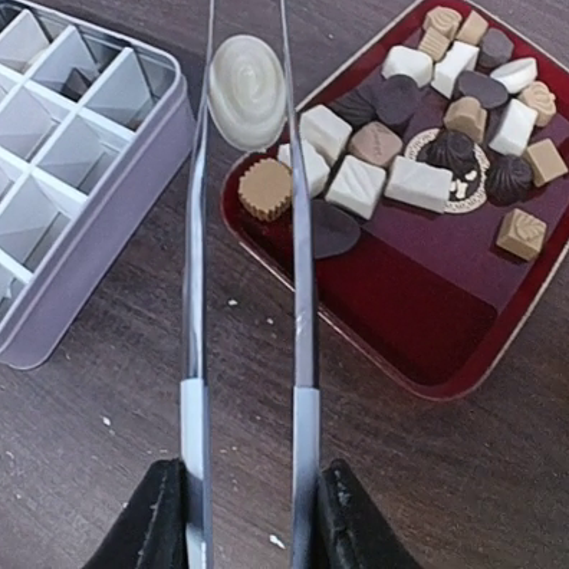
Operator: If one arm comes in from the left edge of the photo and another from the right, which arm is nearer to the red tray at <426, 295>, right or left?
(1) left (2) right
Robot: (2)
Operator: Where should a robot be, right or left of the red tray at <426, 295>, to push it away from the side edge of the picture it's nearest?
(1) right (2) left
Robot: (1)
